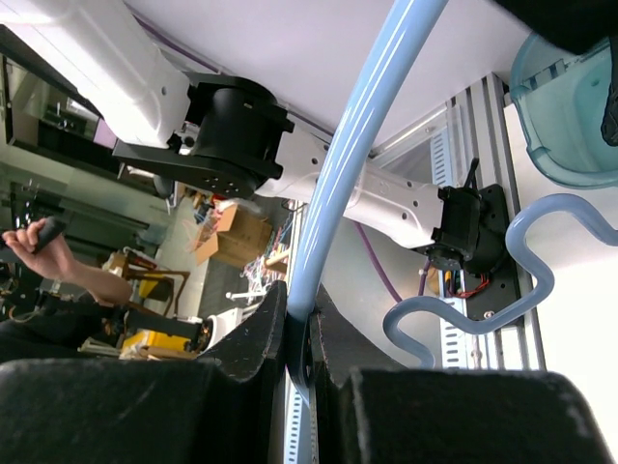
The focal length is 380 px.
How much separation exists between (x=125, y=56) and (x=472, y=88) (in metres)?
0.572

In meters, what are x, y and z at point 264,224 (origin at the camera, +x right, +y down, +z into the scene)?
(-0.347, -0.082, 2.939)

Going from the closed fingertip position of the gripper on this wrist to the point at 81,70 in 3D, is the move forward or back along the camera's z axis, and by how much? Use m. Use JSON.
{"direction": "forward", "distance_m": 0.088}

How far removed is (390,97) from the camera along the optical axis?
0.073 meters

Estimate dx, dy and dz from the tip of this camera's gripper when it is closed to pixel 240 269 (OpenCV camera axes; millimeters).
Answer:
(-574, 268, 3073)

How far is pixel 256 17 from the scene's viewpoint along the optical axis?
0.556 meters

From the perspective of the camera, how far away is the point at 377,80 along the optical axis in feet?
0.235

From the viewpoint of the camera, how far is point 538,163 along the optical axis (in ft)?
1.342

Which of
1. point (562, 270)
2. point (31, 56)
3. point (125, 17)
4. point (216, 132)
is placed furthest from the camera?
point (31, 56)

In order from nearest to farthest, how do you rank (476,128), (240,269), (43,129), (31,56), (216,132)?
(216,132) → (31,56) → (476,128) → (240,269) → (43,129)

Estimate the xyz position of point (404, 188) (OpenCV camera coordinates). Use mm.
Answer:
(100, -50, 398)

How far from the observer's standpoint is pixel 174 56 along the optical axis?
0.614 m

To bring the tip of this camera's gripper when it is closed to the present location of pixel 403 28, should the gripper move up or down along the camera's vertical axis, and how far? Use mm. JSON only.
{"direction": "up", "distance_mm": 57}

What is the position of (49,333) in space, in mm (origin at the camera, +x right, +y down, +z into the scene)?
(-643, 242, 928)

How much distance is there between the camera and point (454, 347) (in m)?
0.511

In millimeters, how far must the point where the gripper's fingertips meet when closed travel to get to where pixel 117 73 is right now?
199

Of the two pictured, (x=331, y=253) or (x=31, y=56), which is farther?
(x=331, y=253)

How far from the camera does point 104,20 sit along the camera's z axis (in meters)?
0.224

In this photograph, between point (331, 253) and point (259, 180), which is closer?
point (259, 180)

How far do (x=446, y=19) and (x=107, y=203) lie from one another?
5754 millimetres

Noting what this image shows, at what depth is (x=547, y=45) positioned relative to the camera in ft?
1.523

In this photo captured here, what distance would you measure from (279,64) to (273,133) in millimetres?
351

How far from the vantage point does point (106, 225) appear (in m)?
5.412

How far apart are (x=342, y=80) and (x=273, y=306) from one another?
61.9 cm

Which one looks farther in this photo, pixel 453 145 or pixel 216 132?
pixel 453 145

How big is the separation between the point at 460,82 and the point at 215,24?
41.0 centimetres

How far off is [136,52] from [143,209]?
231.82 inches
